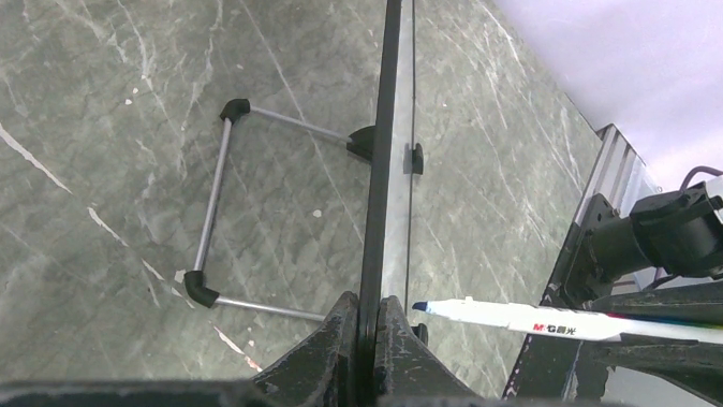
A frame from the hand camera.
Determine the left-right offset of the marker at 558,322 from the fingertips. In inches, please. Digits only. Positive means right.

2.5

